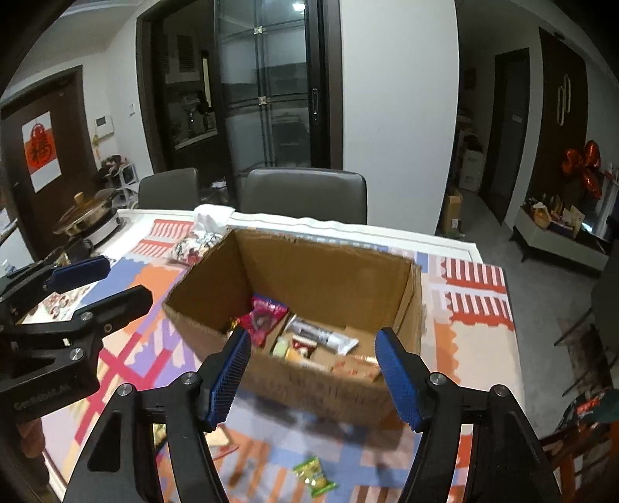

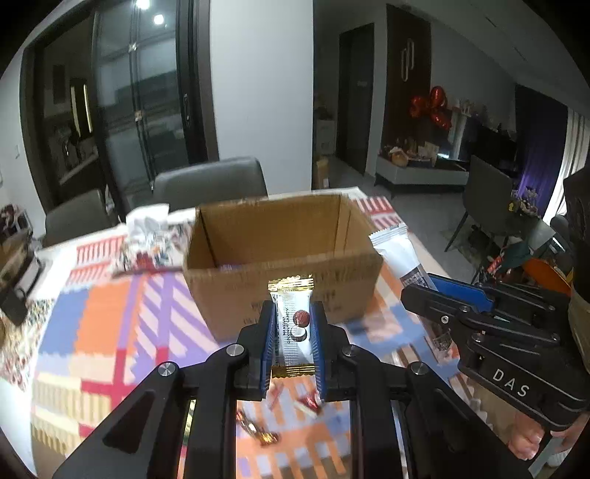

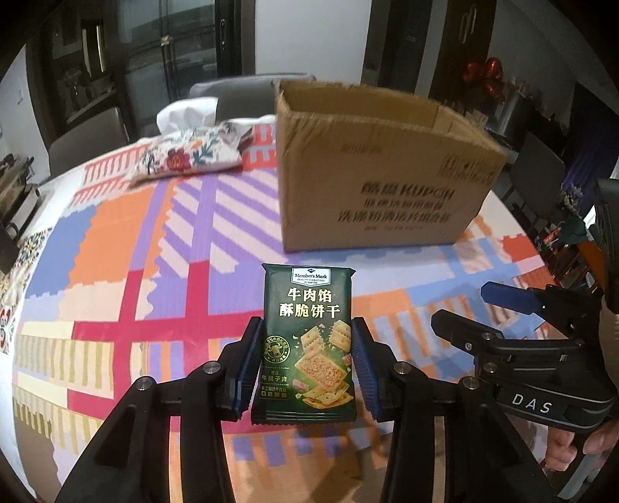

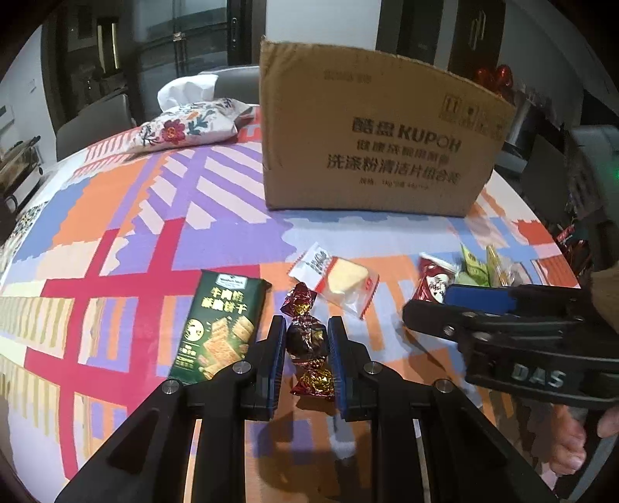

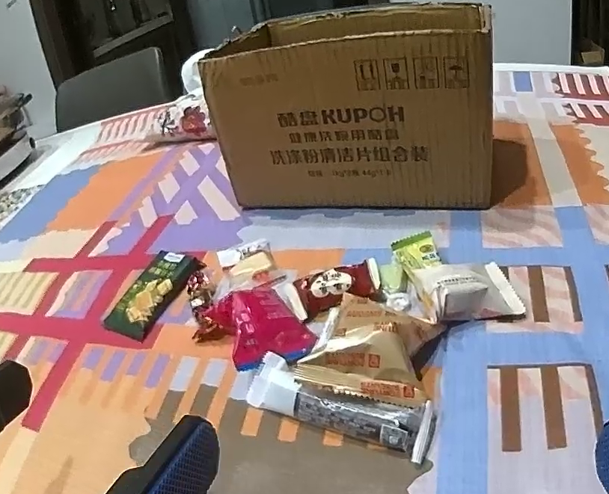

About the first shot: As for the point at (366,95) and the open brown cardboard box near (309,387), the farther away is the point at (366,95).
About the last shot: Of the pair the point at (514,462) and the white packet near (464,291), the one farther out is the white packet near (464,291).
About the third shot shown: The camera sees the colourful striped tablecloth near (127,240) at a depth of 26 cm.
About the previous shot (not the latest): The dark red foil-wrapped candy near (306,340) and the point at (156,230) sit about 19 cm from each other.
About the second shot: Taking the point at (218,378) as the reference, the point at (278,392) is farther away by 19 cm.
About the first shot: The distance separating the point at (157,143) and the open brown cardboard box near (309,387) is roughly 213 cm.
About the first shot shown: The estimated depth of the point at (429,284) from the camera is 42 cm.
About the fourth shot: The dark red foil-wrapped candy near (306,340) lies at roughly 11 cm from the camera.
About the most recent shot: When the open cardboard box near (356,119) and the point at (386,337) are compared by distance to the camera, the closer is the point at (386,337).
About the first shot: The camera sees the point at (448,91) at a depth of 80 cm.
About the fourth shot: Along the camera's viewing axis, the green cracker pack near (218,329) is 13 cm out.
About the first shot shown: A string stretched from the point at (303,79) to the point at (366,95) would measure 39 cm.
